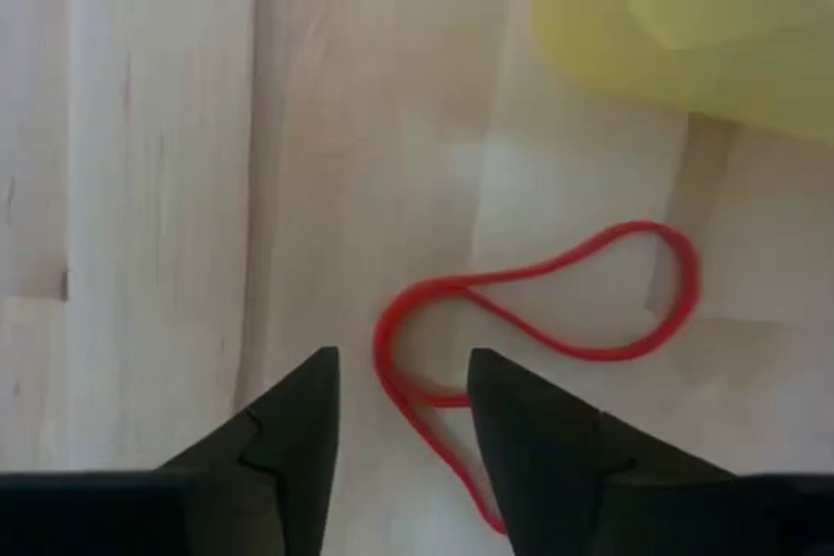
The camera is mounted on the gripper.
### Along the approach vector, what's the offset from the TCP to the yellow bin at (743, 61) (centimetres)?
1.8 cm.

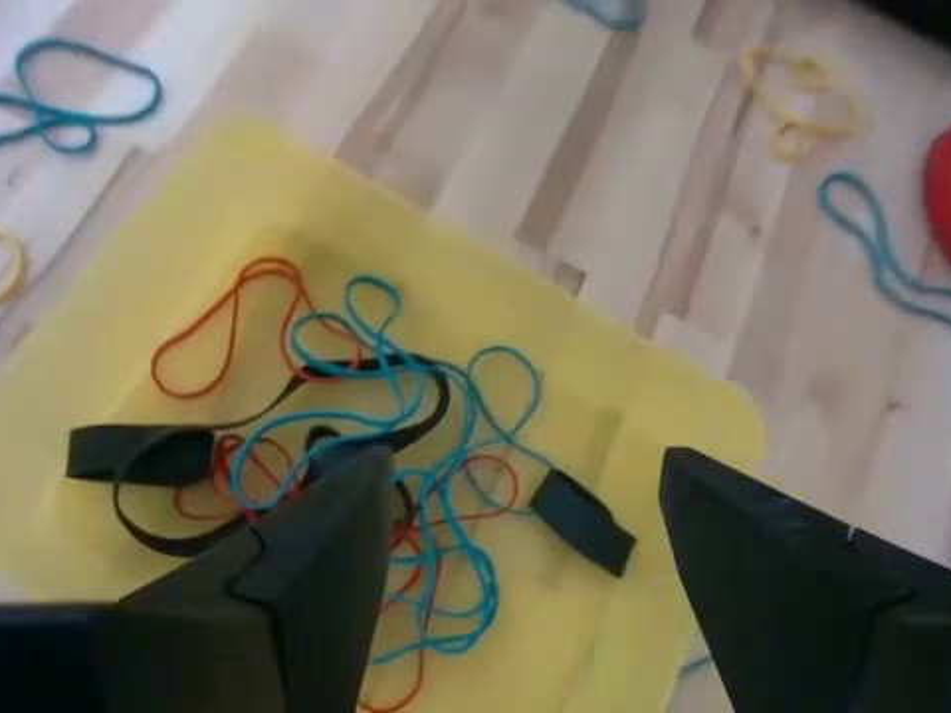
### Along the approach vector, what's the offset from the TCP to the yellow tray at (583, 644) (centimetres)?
12.4 cm.

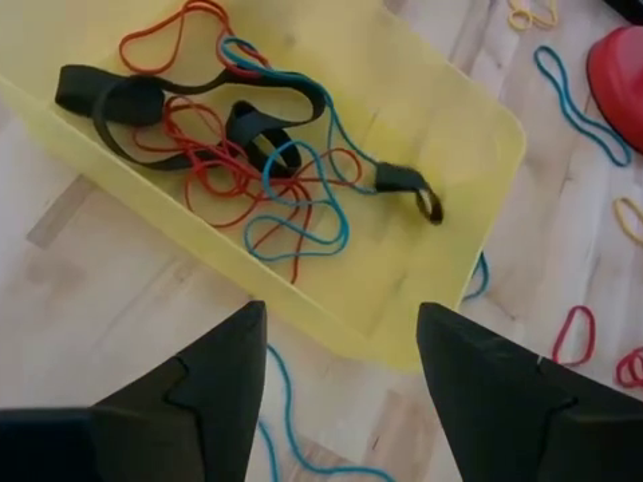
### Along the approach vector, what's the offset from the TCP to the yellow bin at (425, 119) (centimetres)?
23.7 cm.

